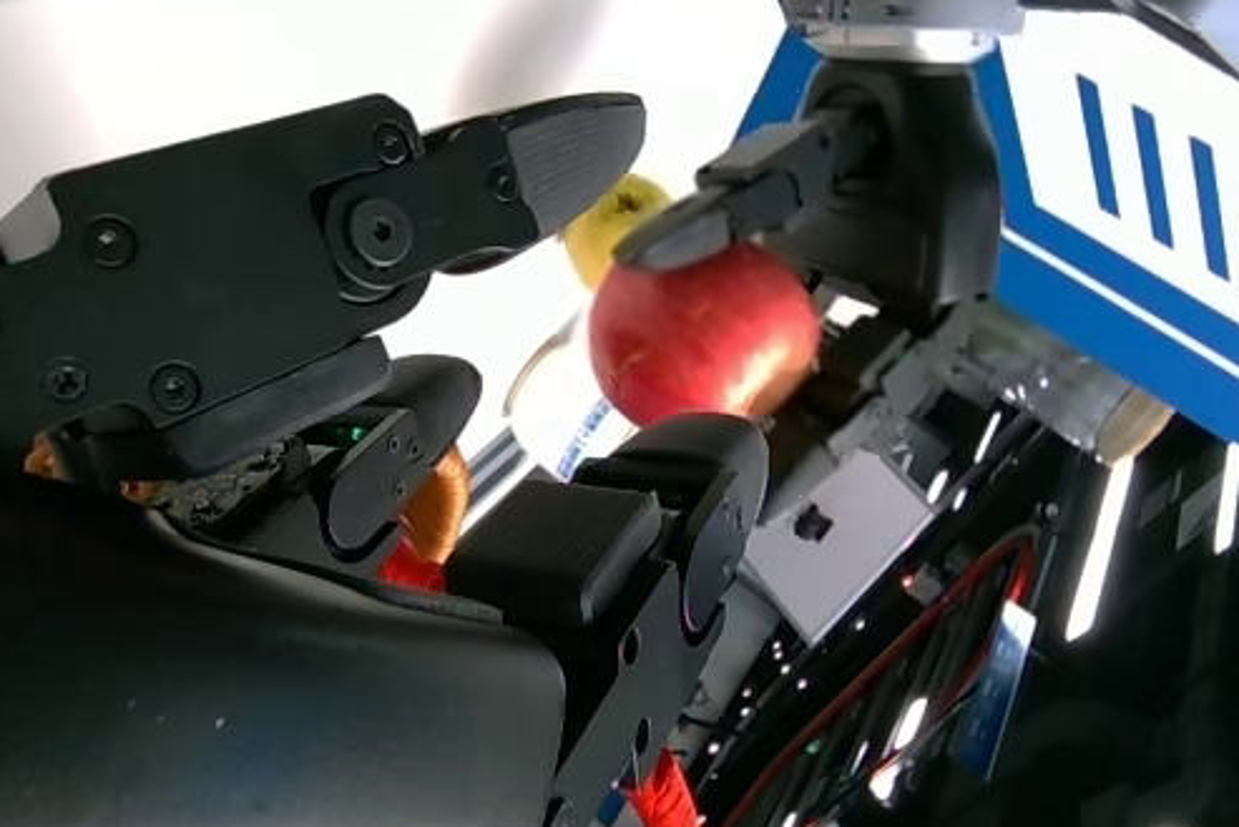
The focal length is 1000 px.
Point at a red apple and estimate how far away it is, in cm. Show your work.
Position in the image: (717, 335)
Opposite edges: (592, 346), (817, 323)
Size in the image = √((817 − 592)² + (346 − 323)²) = 226 px
True size ≈ 7.6 cm
Depth = focal length × true size ÷ size in the image = 1000 × 7.6 ÷ 226 = 33.6 cm
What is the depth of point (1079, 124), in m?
1.11
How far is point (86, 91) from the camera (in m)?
0.22
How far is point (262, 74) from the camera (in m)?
0.27
